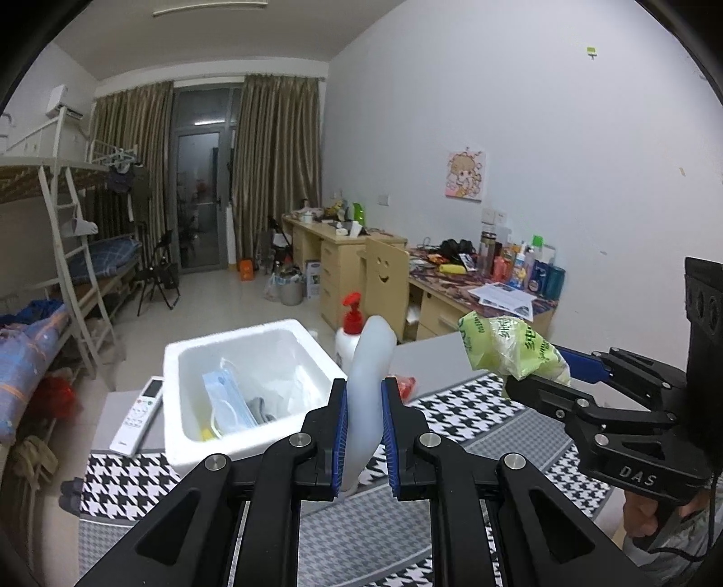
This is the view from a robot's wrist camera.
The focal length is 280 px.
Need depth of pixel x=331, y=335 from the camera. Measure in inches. 83.8 inches
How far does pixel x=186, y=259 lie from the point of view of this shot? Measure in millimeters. 3225 millimeters
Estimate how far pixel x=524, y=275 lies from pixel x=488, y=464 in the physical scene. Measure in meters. 1.264 meters
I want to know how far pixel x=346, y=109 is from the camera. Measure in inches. 99.7 inches
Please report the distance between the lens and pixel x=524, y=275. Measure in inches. 43.5 inches
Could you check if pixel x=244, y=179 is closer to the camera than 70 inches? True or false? False
